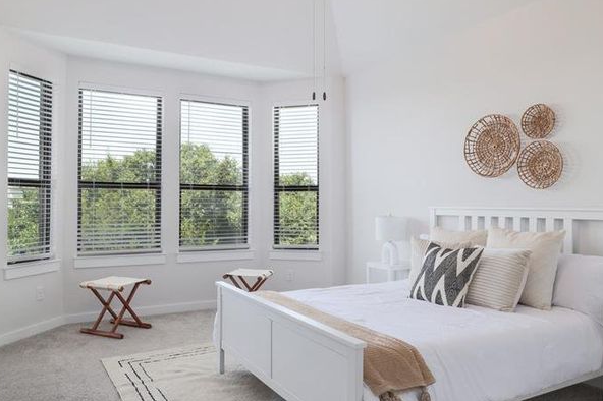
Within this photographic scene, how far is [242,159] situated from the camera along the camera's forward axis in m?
5.67

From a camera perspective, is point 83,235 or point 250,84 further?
point 250,84

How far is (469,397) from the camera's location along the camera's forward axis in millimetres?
2168

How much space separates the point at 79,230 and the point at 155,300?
3.54ft

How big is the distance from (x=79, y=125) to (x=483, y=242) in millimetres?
3946

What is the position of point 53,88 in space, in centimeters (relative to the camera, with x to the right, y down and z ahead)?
(-242, -109, 452)

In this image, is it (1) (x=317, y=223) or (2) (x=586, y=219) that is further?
(1) (x=317, y=223)

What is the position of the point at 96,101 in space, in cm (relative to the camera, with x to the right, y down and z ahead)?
(-213, -103, 484)

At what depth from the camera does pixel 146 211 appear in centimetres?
505

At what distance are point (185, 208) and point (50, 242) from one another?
1.44m

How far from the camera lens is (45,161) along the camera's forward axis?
445 centimetres

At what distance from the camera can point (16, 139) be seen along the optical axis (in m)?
4.15

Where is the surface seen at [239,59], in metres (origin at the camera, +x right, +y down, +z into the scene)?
(-0.65, -1.46, 4.92)

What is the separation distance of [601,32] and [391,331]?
2.48 metres

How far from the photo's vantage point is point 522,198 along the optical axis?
12.0ft

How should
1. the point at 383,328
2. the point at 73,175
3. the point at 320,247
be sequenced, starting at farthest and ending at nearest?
the point at 320,247, the point at 73,175, the point at 383,328

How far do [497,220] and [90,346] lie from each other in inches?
138

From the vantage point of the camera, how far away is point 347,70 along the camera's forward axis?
5467 mm

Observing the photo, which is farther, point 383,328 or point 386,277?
point 386,277

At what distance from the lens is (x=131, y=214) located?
4.98 m

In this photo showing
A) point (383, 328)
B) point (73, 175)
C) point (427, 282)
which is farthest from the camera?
point (73, 175)

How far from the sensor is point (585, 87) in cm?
329

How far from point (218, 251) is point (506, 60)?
3491 millimetres
